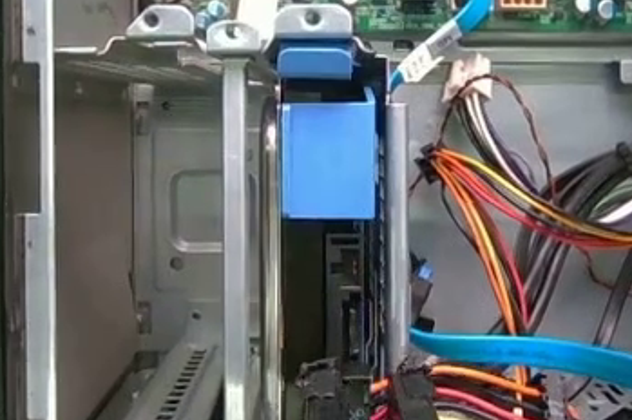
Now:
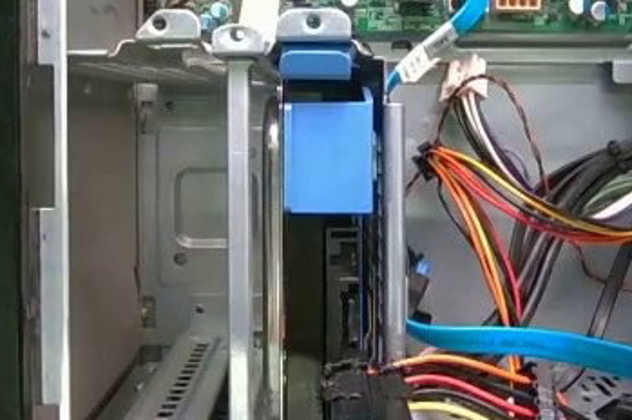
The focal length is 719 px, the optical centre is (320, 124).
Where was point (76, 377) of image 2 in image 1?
[64, 387]
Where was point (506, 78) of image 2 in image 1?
[511, 78]
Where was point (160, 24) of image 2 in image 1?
[152, 20]
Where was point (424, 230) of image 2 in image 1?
[427, 234]
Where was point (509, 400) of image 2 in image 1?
[516, 413]
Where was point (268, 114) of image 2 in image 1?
[266, 115]
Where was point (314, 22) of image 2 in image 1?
[313, 19]
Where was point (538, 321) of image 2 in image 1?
[545, 329]
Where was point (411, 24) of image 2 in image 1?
[414, 22]
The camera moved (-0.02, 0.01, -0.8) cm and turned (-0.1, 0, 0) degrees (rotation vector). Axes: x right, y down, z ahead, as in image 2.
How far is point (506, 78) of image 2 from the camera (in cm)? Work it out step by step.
In image 1: (511, 78)
Lens distortion: small
Without the rotation = (511, 78) rotated by (0.1, 0, 0) degrees = (511, 77)
Parallax in x = 511 - 506 = 5 px, too small to triangulate
Estimated depth: about 32.0 cm
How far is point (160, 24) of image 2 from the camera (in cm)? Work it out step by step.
In image 1: (152, 20)
Lens distortion: small
Without the rotation = (152, 20) rotated by (0.1, 0, 0) degrees = (152, 19)
Parallax in x = 152 - 160 = -8 px, too small to triangulate
Estimated depth: about 17.3 cm
